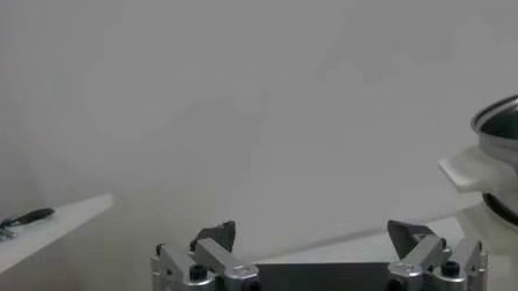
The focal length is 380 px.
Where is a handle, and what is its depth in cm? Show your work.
Location: (478, 172)
Opposite edges: (439, 168), (513, 170)
Apparent span = √((513 - 439)² + (170 - 168)²) = 74 px
Real span ≈ 6.2 cm
Distance from the camera = focal length · real span / apparent span = 380 · 6.2 / 74 = 31.8 cm
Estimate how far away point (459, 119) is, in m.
0.64
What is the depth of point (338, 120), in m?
0.66
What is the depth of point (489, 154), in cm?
31.3
